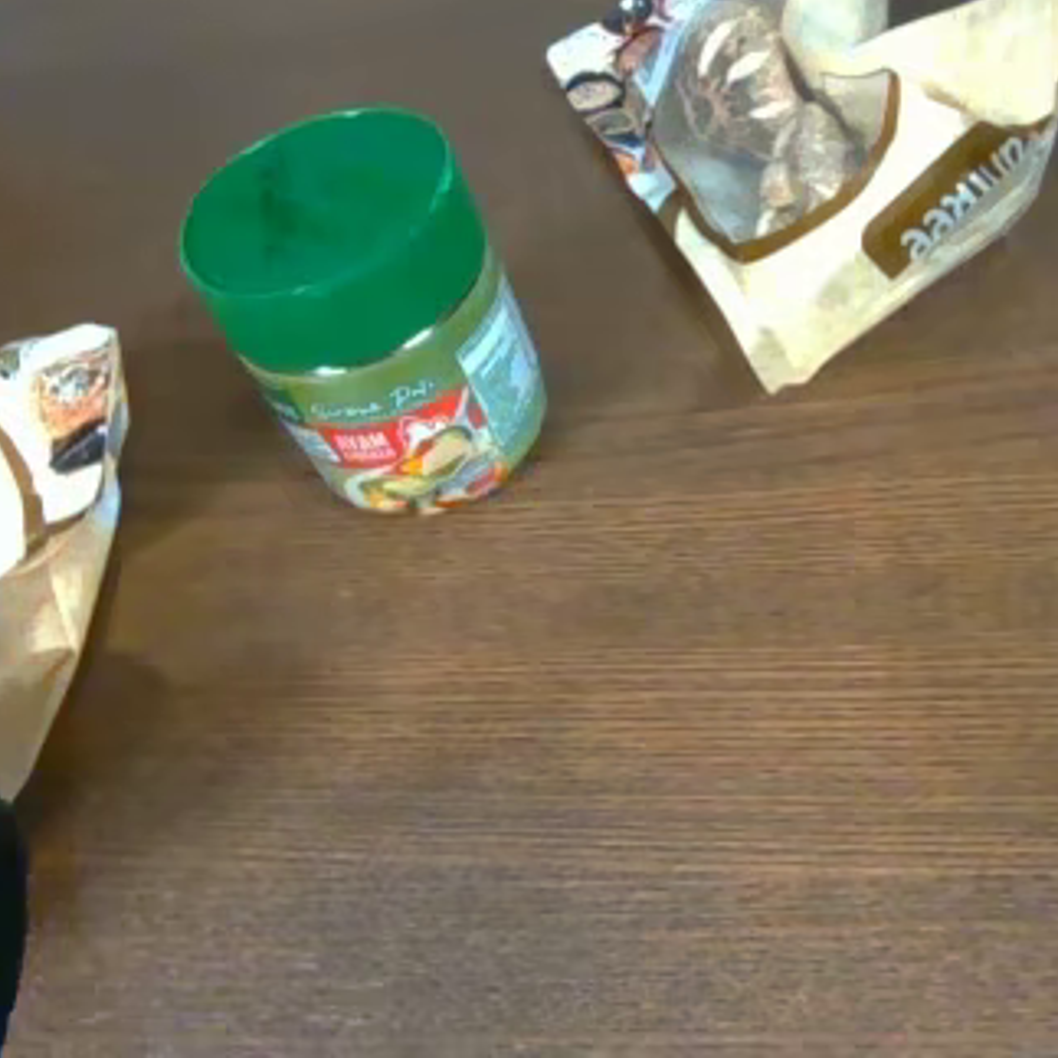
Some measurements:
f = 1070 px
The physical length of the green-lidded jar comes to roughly 0.099 m.
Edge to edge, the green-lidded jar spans 0.060 m.
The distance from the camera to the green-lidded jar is 0.228 m.
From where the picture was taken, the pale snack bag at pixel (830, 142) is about 0.294 m away.
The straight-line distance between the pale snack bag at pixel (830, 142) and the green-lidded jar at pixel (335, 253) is 0.142 m.
